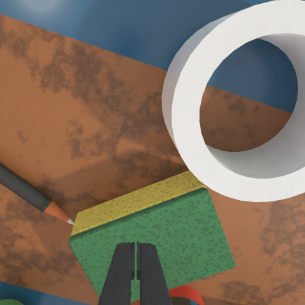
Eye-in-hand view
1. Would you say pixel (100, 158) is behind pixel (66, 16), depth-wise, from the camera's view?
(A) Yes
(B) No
(A) Yes
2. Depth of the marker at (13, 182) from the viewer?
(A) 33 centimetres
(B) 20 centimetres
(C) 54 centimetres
(B) 20 centimetres
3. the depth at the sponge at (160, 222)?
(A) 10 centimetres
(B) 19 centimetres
(B) 19 centimetres
